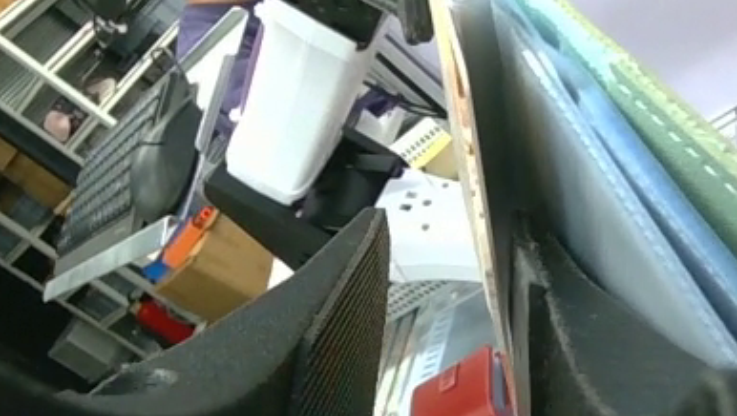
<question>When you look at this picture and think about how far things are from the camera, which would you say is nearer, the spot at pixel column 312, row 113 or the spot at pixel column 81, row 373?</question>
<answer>the spot at pixel column 312, row 113</answer>
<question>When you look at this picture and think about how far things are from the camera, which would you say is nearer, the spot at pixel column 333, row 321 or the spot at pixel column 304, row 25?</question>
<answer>the spot at pixel column 333, row 321</answer>
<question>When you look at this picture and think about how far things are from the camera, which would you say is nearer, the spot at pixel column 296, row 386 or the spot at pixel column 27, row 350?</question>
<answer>the spot at pixel column 296, row 386</answer>
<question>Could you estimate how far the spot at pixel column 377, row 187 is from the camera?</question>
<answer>approximately 55.3 cm</answer>
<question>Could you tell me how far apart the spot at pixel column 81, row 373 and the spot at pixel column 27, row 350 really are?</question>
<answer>approximately 34.7 cm</answer>
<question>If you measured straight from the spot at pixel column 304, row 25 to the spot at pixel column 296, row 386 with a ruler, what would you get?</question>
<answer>approximately 33.9 cm</answer>
